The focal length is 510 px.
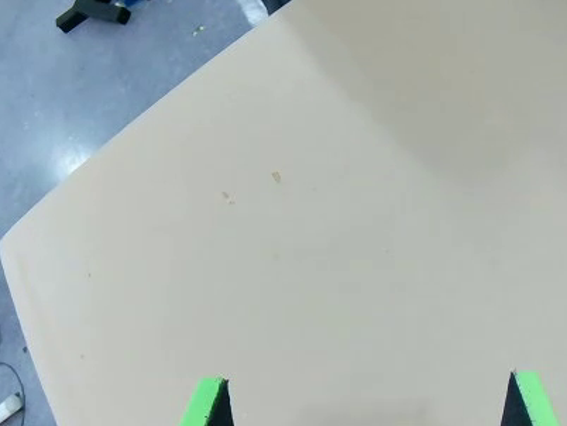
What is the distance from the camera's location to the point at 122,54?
1922 millimetres

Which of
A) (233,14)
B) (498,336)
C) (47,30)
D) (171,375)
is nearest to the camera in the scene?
(498,336)

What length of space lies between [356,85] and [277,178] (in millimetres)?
129

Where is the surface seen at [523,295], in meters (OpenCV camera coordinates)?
(0.209, 0.071, 0.406)

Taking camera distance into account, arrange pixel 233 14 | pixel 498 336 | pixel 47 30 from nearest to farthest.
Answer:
pixel 498 336 → pixel 233 14 → pixel 47 30

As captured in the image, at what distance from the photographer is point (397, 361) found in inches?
16.81

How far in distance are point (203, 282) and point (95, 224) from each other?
17.0 cm

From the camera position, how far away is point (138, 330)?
521 millimetres

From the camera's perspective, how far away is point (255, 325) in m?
0.48

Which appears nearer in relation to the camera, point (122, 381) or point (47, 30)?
point (122, 381)

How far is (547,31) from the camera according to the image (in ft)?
1.52

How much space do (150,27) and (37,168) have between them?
0.73m

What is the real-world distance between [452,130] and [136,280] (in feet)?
1.20

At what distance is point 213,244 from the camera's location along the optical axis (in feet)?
1.71

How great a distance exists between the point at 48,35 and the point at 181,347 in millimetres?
2173

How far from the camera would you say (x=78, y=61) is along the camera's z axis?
2.01 m

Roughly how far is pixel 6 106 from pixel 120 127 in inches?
30.72

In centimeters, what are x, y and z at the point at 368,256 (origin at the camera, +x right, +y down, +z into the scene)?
(7.8, 3.9, 46.3)

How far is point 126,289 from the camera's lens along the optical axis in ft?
1.77

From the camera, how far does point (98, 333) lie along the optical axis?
1.762 ft

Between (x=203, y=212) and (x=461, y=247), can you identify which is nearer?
(x=461, y=247)

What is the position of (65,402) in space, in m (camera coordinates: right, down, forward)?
(-0.252, 0.219, 0.526)

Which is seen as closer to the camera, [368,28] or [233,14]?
[368,28]
